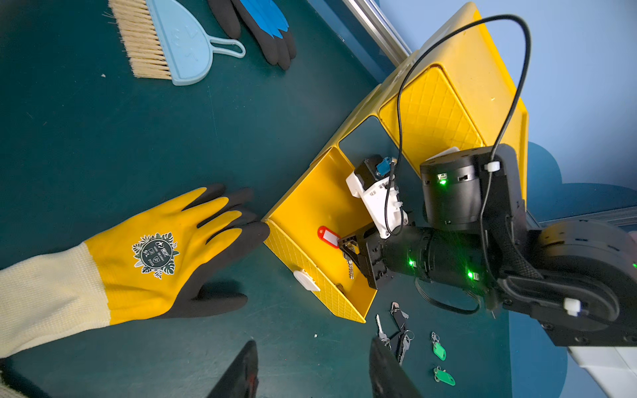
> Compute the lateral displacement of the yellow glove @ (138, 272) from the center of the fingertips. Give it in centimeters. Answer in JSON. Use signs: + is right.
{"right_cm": -16.3}
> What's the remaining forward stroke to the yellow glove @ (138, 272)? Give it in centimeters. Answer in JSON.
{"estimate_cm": 9.7}
